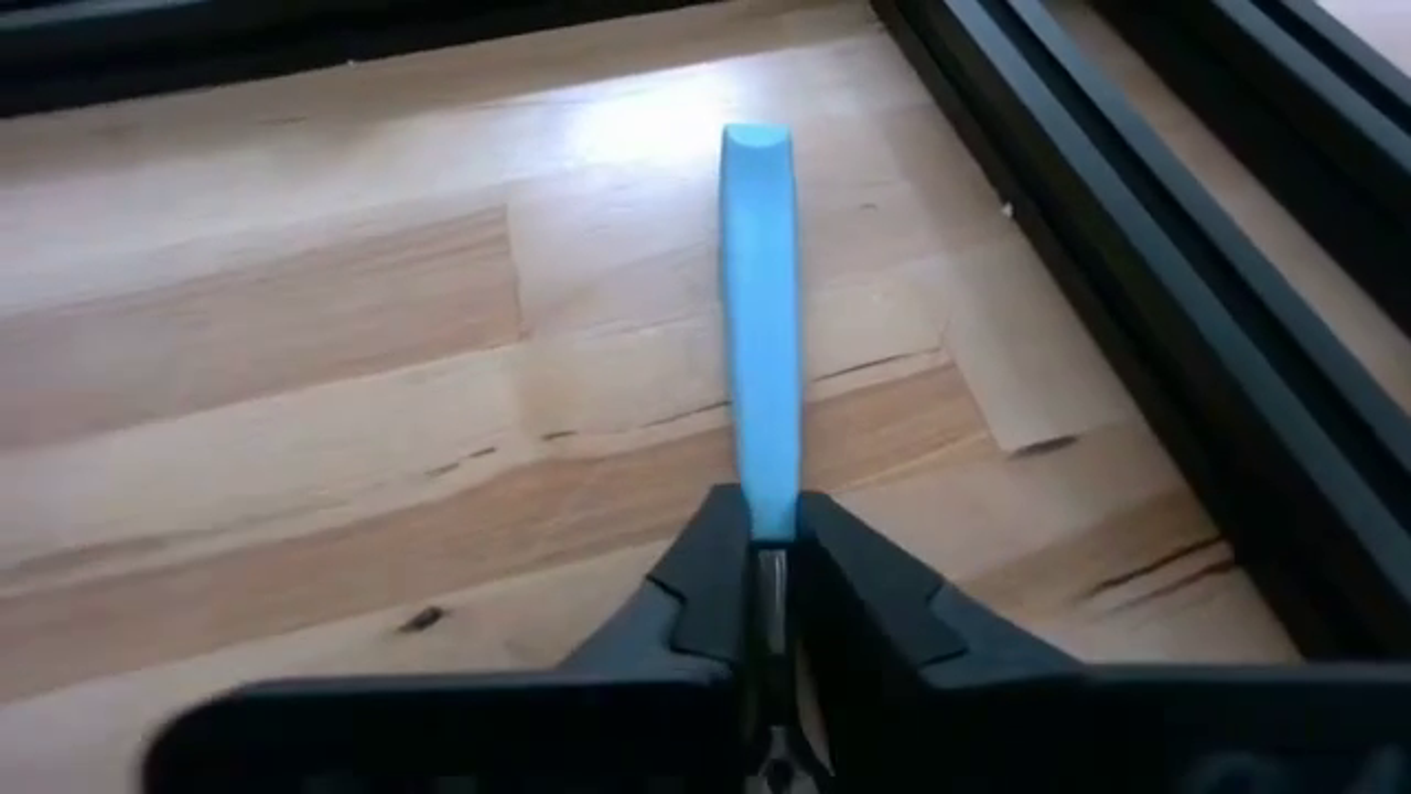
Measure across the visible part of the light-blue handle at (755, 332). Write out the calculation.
True span ~ 1.3 cm
Edge pixels: (726, 334), (799, 331)
Span in the image = sqrt((799 - 726)**2 + (334 - 331)**2) = 73 px
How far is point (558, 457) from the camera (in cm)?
12.0
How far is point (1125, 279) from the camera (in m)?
0.123
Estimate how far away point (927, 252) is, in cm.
14.1
